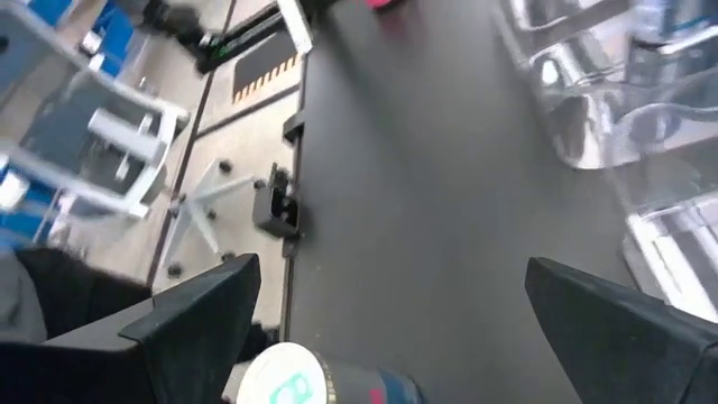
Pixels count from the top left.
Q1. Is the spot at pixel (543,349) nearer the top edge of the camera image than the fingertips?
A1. No

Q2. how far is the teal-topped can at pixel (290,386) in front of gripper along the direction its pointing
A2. Approx. 0.04 m

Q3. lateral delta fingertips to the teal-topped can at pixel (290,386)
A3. Left by 0.04 m

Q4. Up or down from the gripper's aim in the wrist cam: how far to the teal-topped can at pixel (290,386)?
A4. Down by 0.09 m

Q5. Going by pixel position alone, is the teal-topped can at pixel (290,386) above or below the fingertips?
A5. Below

